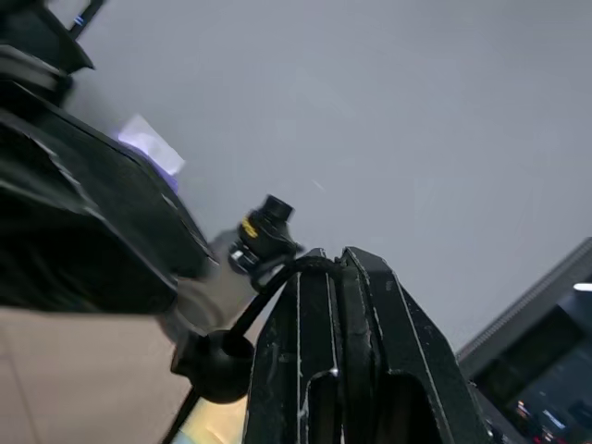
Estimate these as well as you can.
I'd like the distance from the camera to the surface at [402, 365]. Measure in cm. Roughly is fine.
Approximately 6 cm.
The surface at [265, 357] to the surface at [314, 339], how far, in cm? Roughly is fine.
Estimated: 1 cm.
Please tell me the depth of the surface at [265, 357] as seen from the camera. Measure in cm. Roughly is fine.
The surface at [265, 357] sits about 6 cm away.
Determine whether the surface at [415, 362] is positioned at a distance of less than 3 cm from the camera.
nope
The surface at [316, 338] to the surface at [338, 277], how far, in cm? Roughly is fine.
Estimated: 2 cm.
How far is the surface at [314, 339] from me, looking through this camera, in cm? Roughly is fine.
The surface at [314, 339] sits about 6 cm away.
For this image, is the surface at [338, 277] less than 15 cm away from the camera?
yep
